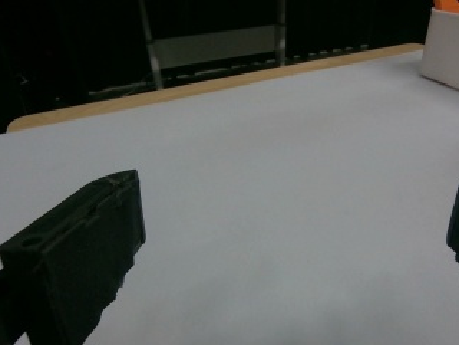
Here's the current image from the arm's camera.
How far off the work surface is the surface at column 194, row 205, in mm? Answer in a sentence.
It's 0 mm up.
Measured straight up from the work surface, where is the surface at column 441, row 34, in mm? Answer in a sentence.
It's 67 mm up.
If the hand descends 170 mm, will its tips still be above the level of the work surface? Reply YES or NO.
NO
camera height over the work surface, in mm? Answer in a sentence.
It's 175 mm up.
